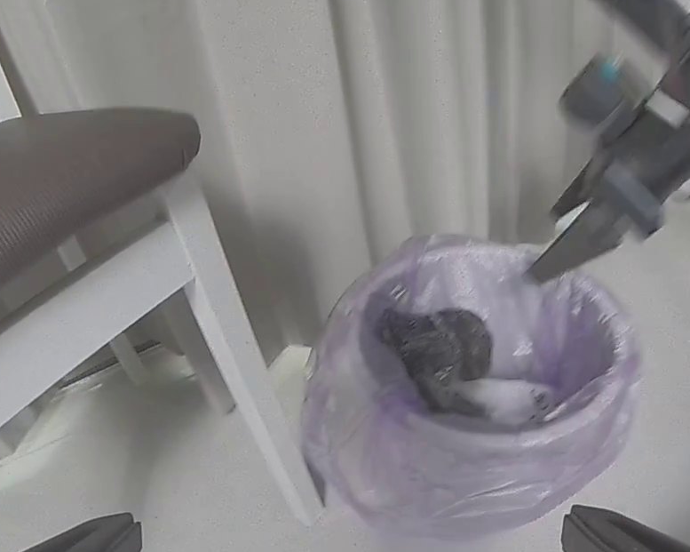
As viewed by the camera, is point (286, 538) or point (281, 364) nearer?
point (286, 538)

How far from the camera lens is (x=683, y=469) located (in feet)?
1.450

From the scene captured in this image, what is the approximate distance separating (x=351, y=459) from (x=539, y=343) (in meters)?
0.213

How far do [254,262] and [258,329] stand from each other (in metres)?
0.102

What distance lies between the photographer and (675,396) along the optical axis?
0.527 m

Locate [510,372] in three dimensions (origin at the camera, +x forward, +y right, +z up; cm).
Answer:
(42.6, 16.0, -9.3)

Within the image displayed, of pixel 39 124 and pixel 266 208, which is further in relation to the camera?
pixel 266 208

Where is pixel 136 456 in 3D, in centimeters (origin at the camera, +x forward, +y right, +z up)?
(56.9, -28.6, -24.6)

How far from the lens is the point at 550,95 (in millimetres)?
644

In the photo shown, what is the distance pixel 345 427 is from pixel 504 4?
50.0cm

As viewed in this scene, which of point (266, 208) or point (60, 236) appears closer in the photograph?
point (60, 236)

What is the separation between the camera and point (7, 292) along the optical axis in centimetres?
18.3

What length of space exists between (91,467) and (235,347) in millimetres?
436

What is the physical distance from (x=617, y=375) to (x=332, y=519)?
1.122 feet

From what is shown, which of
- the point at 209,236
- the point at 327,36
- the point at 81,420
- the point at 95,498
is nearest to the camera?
the point at 209,236

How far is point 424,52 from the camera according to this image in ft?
1.554

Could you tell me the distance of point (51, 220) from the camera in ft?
0.576

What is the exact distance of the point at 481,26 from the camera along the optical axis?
1.509 ft

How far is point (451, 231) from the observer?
0.606m

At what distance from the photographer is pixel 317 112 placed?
1.495 feet

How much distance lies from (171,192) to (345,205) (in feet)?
1.001

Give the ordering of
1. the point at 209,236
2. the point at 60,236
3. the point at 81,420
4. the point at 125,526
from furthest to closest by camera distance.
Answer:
the point at 81,420
the point at 209,236
the point at 60,236
the point at 125,526

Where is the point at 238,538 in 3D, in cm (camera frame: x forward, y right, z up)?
(46.7, -12.1, -29.6)
